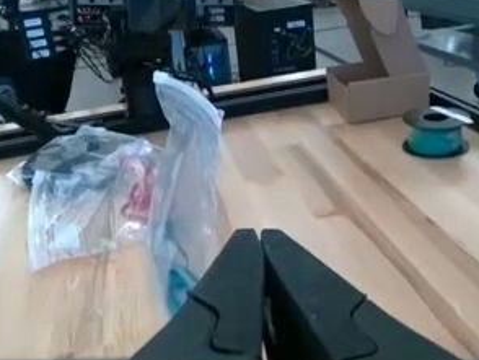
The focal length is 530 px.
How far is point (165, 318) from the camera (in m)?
0.368
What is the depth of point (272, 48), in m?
2.241
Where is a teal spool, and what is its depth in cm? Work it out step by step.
Location: (435, 142)
Edges: (409, 133), (461, 133)
Size in the image = 461 − 409 = 52 px
Physical size ≈ 5.1 cm
Distance from the camera = focal length × physical size / size in the image = 530 × 5.1 / 52 = 52.0 cm
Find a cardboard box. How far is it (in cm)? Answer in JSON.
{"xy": [380, 85], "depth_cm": 65.2}
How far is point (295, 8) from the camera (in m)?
2.217
